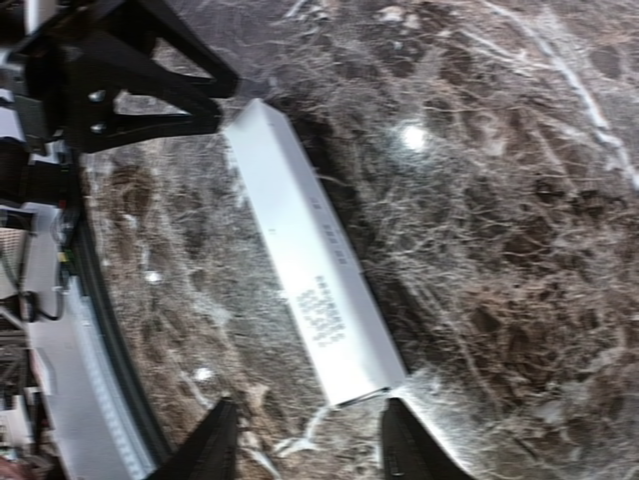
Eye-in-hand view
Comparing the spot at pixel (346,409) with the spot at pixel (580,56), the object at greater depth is the spot at pixel (346,409).
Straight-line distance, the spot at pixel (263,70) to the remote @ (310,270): 14.2 centimetres.
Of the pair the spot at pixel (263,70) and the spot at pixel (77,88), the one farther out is the spot at pixel (263,70).
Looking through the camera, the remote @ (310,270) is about 13.9 centimetres away.
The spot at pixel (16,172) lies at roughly 33.2 centimetres from the camera.
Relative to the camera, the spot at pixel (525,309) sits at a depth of 11.2 centimetres.
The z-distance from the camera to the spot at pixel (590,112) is 9.8 centimetres.
